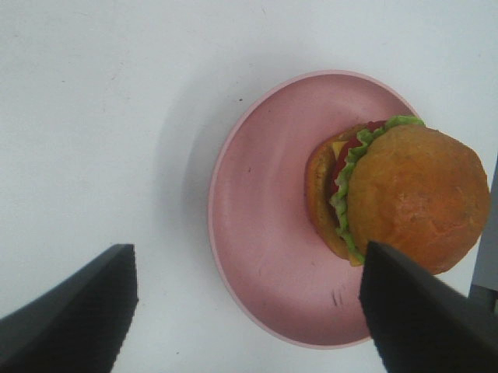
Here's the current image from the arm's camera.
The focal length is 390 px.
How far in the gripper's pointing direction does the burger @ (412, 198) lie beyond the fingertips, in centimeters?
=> 10.7
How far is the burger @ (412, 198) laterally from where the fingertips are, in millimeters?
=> right by 99
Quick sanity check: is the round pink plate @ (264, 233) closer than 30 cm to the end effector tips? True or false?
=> True
